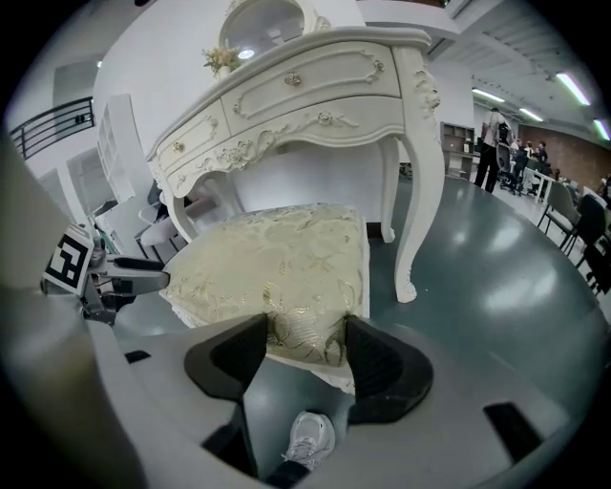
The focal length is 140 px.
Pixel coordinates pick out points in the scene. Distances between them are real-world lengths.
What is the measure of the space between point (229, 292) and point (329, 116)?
31.8 centimetres

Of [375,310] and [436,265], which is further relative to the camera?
[436,265]

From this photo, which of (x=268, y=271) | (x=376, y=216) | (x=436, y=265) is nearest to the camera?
(x=268, y=271)

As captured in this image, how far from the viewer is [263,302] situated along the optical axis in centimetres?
10.4

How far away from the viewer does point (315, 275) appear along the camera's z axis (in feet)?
0.365

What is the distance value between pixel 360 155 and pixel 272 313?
2.352ft

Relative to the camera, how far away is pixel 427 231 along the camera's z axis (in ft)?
1.001

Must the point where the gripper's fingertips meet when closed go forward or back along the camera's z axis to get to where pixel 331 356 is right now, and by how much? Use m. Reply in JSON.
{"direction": "back", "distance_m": 0.024}

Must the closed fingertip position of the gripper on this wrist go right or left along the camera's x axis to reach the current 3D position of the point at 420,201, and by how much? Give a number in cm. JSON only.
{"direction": "right", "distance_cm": 25.9}

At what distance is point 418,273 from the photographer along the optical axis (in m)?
0.531

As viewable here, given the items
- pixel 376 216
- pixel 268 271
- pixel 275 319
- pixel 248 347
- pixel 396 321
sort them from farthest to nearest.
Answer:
pixel 376 216
pixel 396 321
pixel 268 271
pixel 275 319
pixel 248 347

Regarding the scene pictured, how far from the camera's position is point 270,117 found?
9.71 inches

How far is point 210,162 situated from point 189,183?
0.127 m

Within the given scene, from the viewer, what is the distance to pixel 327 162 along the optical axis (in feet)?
2.082

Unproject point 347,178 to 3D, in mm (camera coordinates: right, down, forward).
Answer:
(195, -336, 657)

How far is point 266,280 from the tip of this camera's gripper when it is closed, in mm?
37

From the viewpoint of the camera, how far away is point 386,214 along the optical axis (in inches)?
25.43

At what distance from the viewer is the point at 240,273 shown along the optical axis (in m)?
0.122

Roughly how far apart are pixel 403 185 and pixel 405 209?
27.93 inches

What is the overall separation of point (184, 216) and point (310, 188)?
2.087 ft

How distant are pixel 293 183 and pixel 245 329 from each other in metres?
0.778

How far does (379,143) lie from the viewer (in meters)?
0.491

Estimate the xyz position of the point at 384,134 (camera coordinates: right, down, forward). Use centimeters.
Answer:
(14.5, -21.1, 21.2)

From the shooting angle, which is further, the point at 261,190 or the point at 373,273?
the point at 261,190

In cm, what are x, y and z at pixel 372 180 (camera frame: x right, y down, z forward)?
(31.8, -31.7, 63.0)

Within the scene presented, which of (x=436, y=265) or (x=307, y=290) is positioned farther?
(x=436, y=265)

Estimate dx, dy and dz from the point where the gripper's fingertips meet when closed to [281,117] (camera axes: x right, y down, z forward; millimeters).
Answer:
(-48, -323, 135)
